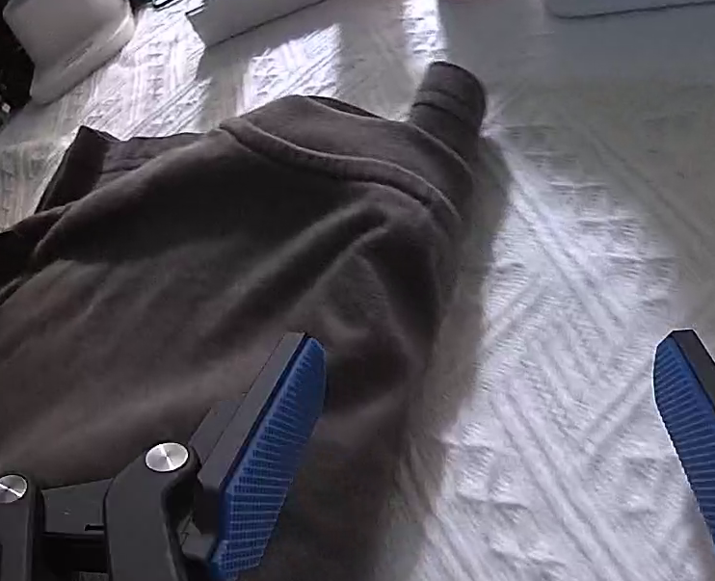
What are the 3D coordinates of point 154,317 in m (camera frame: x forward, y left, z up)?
(0.198, 0.070, -0.011)

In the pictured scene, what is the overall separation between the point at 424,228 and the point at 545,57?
0.102m

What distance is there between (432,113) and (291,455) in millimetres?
112

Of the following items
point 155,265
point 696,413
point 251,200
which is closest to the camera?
point 696,413

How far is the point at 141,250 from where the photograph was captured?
21.5 cm

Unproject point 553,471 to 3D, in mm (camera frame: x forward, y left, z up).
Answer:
(132, -44, -44)

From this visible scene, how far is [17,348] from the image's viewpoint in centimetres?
22.2

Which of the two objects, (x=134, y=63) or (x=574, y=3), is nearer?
(x=574, y=3)

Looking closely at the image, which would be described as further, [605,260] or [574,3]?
[574,3]

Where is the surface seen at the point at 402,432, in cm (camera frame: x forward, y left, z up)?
(14.3, -1.0, -3.5)

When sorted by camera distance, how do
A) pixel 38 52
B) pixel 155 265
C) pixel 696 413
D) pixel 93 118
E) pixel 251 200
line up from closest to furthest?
pixel 696 413
pixel 251 200
pixel 155 265
pixel 93 118
pixel 38 52

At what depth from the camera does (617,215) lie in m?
0.157

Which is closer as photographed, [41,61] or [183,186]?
[183,186]

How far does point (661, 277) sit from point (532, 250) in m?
0.039

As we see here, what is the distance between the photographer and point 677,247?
14.3cm

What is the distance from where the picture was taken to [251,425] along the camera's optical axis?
0.095 m

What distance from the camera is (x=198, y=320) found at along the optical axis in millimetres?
186

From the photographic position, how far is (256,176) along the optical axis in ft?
0.606

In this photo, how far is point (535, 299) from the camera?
0.157 metres

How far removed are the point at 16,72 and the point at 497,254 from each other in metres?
0.448

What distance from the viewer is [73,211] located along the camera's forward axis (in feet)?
0.790

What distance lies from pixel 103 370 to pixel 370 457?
0.372 feet

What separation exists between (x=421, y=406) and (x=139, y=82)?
0.969 ft
